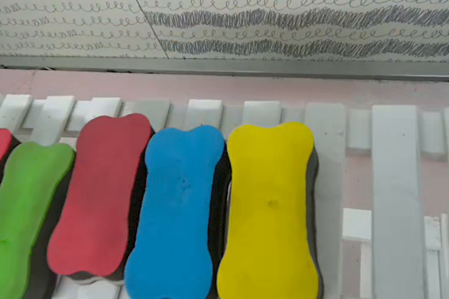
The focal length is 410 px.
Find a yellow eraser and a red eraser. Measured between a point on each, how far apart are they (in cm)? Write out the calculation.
Yellow eraser: pixel (268, 272), depth ≈ 14.6 cm
Red eraser: pixel (90, 242), depth ≈ 17.2 cm
Difference across the image ≈ 7.2 cm
Depth difference = 17.2 - 14.6 = 2.6 cm
Straight-line distance = √(difference across the image² + depth difference²) = √(7.2² + 2.6²) = 7.7 cm
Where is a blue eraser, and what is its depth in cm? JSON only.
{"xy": [175, 254], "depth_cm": 15.9}
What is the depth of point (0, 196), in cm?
19.2
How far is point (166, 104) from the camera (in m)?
0.224
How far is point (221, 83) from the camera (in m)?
0.584
